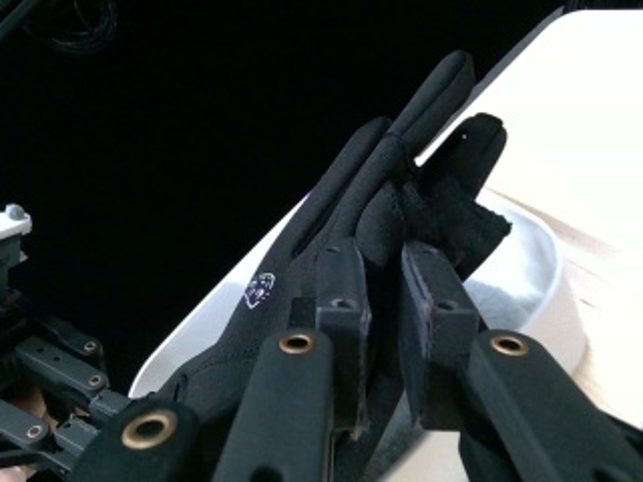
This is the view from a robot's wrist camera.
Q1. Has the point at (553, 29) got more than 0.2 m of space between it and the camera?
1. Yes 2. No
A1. 1

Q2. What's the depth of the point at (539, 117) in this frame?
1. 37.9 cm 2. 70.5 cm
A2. 1

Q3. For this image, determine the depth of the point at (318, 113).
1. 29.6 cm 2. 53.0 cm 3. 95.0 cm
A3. 3

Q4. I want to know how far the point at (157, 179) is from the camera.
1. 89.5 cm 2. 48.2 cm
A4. 1

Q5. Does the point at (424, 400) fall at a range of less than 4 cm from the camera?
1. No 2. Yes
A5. 1

